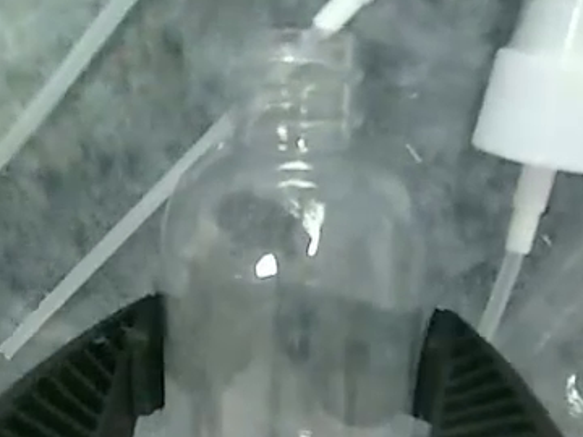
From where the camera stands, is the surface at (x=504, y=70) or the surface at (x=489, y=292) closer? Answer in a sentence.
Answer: Of the surface at (x=504, y=70) and the surface at (x=489, y=292), the one in front from the camera's view is the surface at (x=504, y=70).
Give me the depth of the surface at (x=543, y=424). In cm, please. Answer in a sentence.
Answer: The distance between the lens and the surface at (x=543, y=424) is 10.2 cm.
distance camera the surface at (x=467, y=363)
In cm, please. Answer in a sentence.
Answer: From the lens, the surface at (x=467, y=363) is about 11.5 cm away.
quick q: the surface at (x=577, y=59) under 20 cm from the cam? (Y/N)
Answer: Y.
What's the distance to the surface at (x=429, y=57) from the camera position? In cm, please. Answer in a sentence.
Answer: The estimated depth of the surface at (x=429, y=57) from the camera is 12.8 cm.
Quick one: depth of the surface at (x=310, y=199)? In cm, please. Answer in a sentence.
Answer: The range from the camera to the surface at (x=310, y=199) is 11.6 cm.
